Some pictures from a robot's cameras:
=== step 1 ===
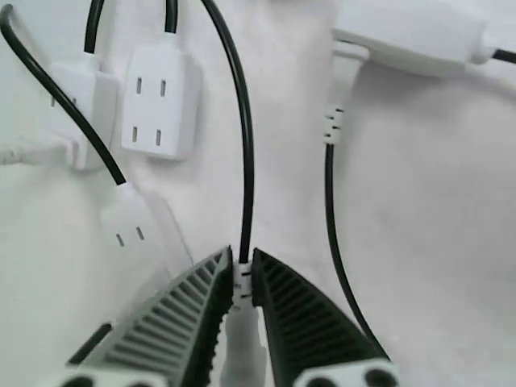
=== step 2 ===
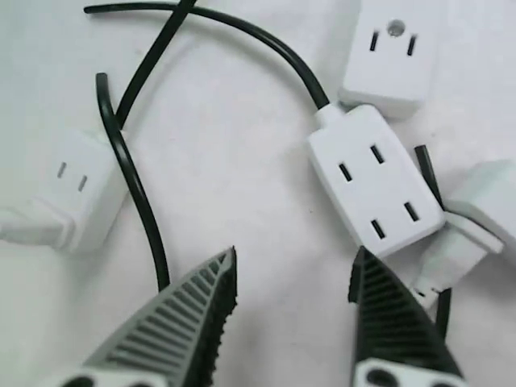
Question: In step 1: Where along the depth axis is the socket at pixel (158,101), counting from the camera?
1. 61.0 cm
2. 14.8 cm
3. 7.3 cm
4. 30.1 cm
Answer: 2. 14.8 cm

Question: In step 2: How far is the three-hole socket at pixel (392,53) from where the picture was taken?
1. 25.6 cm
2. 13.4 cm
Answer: 2. 13.4 cm

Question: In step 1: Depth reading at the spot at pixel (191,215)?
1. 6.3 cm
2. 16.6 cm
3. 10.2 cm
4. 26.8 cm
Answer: 2. 16.6 cm

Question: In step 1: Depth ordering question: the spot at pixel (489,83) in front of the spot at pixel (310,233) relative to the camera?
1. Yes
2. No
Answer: 1. Yes

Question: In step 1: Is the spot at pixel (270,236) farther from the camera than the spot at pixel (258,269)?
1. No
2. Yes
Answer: 2. Yes

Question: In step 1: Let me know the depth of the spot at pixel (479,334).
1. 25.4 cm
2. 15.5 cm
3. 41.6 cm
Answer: 2. 15.5 cm

